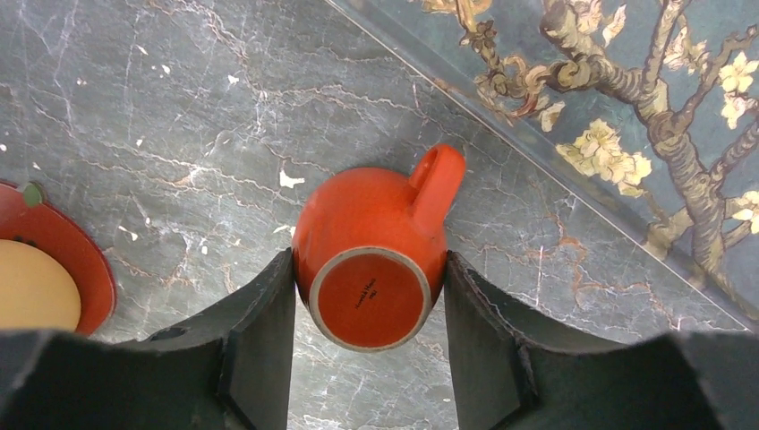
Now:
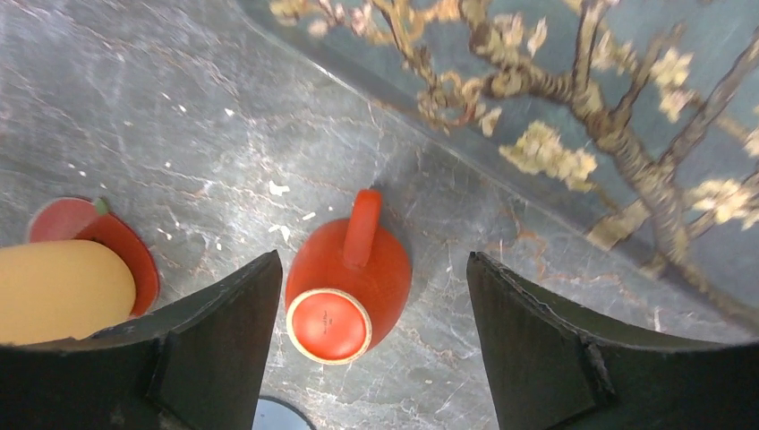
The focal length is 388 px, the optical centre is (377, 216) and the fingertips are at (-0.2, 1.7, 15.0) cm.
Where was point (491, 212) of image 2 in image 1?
[536, 216]
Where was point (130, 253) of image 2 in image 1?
[74, 258]
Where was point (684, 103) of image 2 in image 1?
[743, 111]
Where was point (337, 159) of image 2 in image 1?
[369, 147]
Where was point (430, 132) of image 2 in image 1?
[490, 120]
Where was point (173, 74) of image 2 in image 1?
[156, 22]
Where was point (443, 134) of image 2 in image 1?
[504, 124]
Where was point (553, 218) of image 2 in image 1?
[602, 223]
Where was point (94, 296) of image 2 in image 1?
[22, 314]
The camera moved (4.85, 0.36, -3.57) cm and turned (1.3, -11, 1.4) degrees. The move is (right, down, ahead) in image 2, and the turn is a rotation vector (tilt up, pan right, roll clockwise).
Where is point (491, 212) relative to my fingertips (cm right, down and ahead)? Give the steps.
In image 1: (536, 216)
Lens distortion: small
Corrected for the turn = (536, 216) rotated by (-1.3, 11, -1.4) degrees = (632, 220)
Disparity in x = 632 − 491 = 141 px
Pixels from centre = 632 − 377 = 255 px
Depth = (focal length × move right − pixels from centre × move ahead) / disparity = (388 × 4.85 − 255 × (-3.57)) / 141 = (1881.8 − (-910.35)) / 141 = 2792.15 / 141 = 19.8 cm
Right of the camera = (x − centre x) × depth / focal length = (491 − 377) × 19.8 / 388 = 5.8 cm
Down from the camera = (y − centre y) × depth / focal length = (212 − 216) × 19.8 / 388 = -0.2 cm
From the fingertips = (right, down, depth) − fingertips = (5.8, -0.2, 19.8) − (-0.2, 1.7, 15.0) = (6.0, -1.9, 4.8) cm
Between the fingers? no
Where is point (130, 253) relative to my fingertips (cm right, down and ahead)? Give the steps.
In image 1: (74, 258)
Lens distortion: small
Corrected for the turn = (74, 258) rotated by (-1.3, 11, -1.4) degrees = (180, 267)
Disparity in x = 180 − 130 = 50 px
Pixels from centre = 180 − 377 = -197 px
Depth = (focal length × move right − pixels from centre × move ahead) / disparity = (388 × 4.85 − (-197) × (-3.57)) / 50 = (1881.8 − 703.29) / 50 = 1178.51 / 50 = 23.6 cm
Right of the camera ≈ -15.2 cm
Down from the camera ≈ 2.3 cm
From the fingertips = (right, down, depth) − fingertips = (-15.2, 2.3, 23.6) − (-0.2, 1.7, 15.0) = (-15.0, 0.6, 8.6) cm
Between the fingers? no
